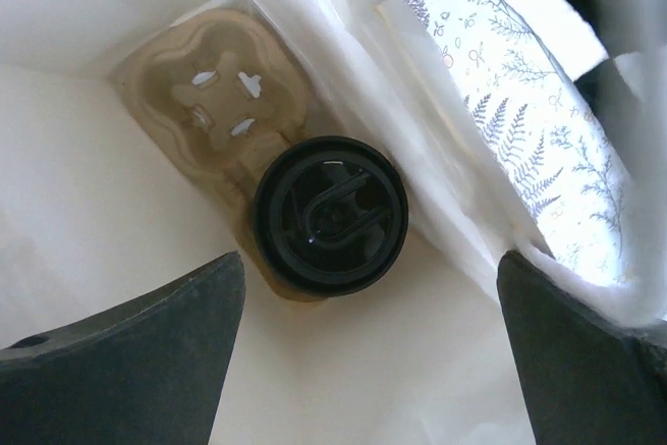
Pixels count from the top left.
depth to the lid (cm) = 25.9
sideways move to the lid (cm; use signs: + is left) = 2.4
